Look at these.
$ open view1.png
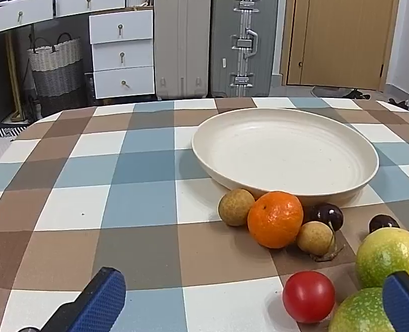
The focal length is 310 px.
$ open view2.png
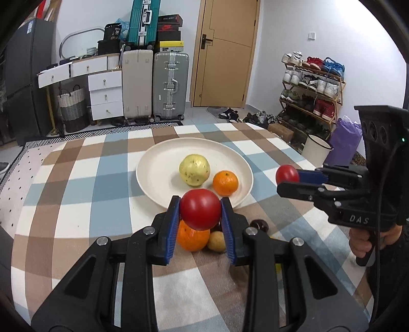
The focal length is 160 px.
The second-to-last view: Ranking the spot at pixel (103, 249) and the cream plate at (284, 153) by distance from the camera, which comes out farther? The cream plate at (284, 153).
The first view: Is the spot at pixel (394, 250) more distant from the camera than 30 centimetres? No.
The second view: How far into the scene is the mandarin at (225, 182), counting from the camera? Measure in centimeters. Around 29.1 centimetres.
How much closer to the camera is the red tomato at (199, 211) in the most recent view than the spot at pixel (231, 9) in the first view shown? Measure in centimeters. 166.6 centimetres.
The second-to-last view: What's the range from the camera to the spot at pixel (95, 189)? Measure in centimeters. Around 37.1 centimetres.
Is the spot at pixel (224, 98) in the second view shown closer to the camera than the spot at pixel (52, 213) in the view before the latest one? No.
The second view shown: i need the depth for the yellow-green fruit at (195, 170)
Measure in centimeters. Around 29.4 centimetres.
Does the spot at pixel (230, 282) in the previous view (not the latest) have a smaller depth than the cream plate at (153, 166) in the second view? Yes.
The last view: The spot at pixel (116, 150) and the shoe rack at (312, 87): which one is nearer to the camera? The spot at pixel (116, 150).
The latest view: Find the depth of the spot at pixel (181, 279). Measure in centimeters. Around 17.3 centimetres.
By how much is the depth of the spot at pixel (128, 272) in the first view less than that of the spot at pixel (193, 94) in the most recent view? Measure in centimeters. 221.8 centimetres.
